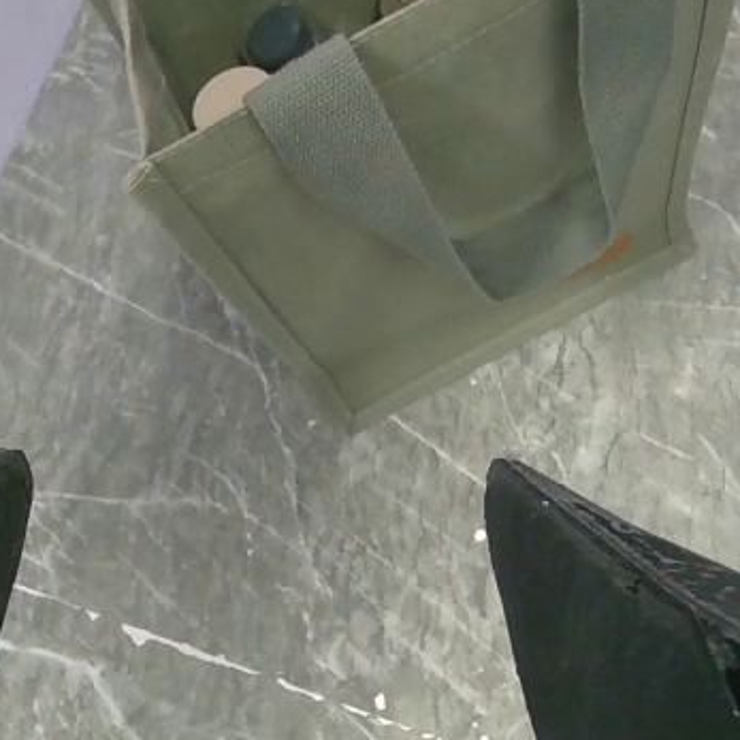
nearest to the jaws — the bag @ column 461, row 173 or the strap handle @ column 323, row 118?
the strap handle
